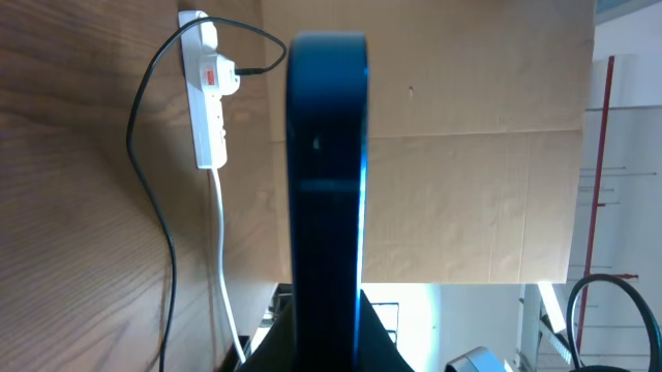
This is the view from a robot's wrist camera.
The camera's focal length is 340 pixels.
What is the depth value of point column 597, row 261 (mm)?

3078

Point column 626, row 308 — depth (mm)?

3081

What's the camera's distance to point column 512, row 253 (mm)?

884

